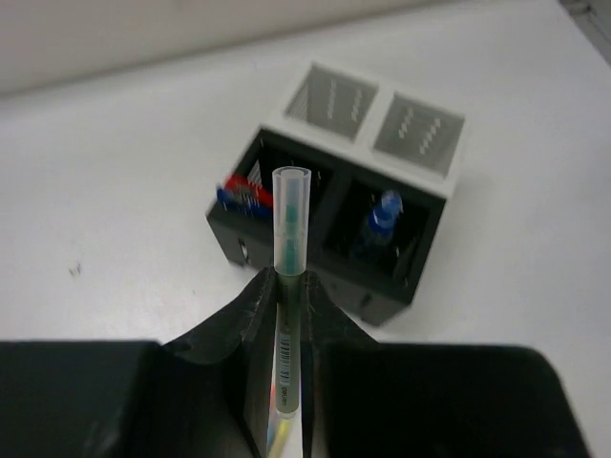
1. what depth is the spot at pixel x=561, y=25 at
Answer in inches. Tell me briefly.
Estimated at 23.3 inches.
2. Where along the depth axis is the spot at pixel x=321, y=312, counting from the camera (inches)? Tell me briefly.
I'd estimate 3.8 inches.
3. How much distance lies between the spot at pixel x=526, y=81 and the spot at pixel x=561, y=25, point to point (inches)? Tell me briefly.
About 5.6 inches, straight-line.
4. What distance is the spot at pixel x=526, y=81 from the camera at (inches)? Tell me briefly.
Somewhere near 21.6 inches.
5. Depth reading at the spot at pixel x=495, y=340 (inches)? Tell me briefly.
Approximately 16.2 inches.
6. What's the camera depth reading for the spot at pixel x=17, y=59 (inches)? Tell me briefly.
About 19.2 inches.
7. Determine whether the spot at pixel x=506, y=298 is positioned at a distance of less than 30 inches from the camera. Yes or no?
yes
8. How far is the spot at pixel x=161, y=120 from where the picture was taken (inches)? Tell me briefly.
It's roughly 20.0 inches from the lens.
